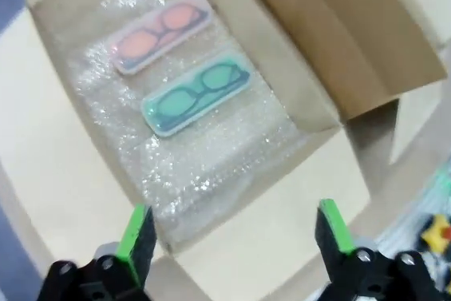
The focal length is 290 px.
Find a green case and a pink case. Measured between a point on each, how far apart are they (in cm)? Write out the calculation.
Green case: pixel (197, 93), depth ≈ 39.0 cm
Pink case: pixel (161, 30), depth ≈ 41.4 cm
Difference across the image ≈ 11.6 cm
Depth difference = 41.4 − 39.0 = 2.4 cm
Straight-line distance = √(difference across the image² + depth difference²) = √(11.6² + 2.4²) = 11.8 cm
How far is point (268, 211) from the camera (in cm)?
30.2
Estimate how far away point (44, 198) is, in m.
0.257
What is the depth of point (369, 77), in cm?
37.2
